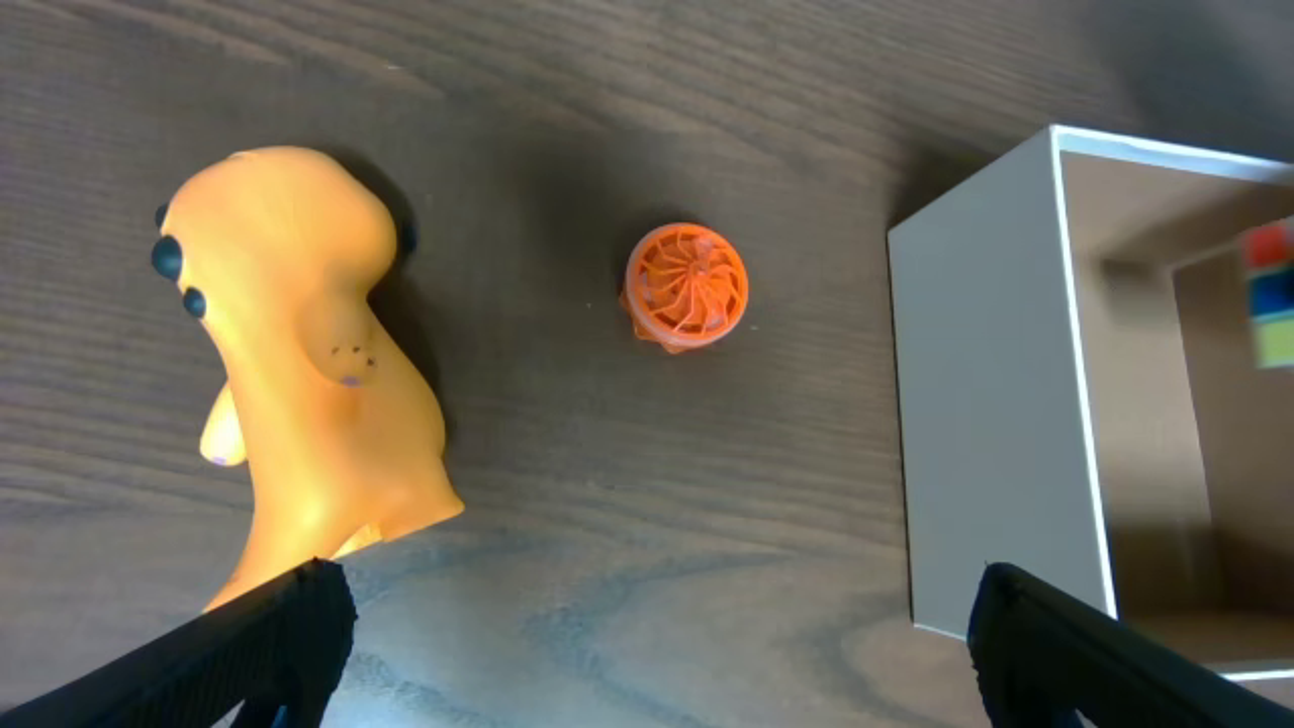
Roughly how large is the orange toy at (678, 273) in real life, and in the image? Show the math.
True size: about 5.1 cm
Opposite edges: (657, 228), (710, 342)
Size in pixels = sqrt((710 - 657)^2 + (342 - 228)^2) = 126 px
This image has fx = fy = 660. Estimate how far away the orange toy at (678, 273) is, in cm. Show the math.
Depth = focal length * true size / size in pixels = 660 * 5.1 / 126 = 26.7 cm
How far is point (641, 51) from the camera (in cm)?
31.3
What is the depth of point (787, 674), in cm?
27.2
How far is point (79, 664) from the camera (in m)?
0.21
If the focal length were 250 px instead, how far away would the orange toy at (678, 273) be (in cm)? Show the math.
Depth = focal length * true size / size in pixels = 250 * 5.1 / 126 = 10.1 cm
